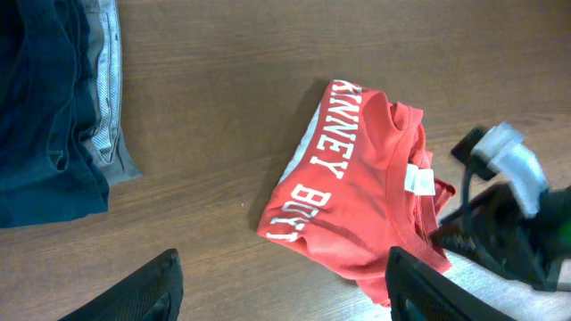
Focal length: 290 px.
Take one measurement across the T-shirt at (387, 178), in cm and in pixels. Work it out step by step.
True size ~ 23.5 cm
Opposite edges: (338, 273), (422, 112)
Size in the image = sqrt((422 - 338)**2 + (273 - 112)**2) = 182 px
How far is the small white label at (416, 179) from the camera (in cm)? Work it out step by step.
True size ~ 3.8 cm
Opposite edges: (405, 179), (433, 179)
Size in the image = 433 - 405 = 28 px
Depth = focal length * true size / size in the image = 290 * 3.8 / 28 = 39.4 cm
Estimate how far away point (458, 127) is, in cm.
45.8
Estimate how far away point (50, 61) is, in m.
0.277
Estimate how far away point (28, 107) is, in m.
0.256
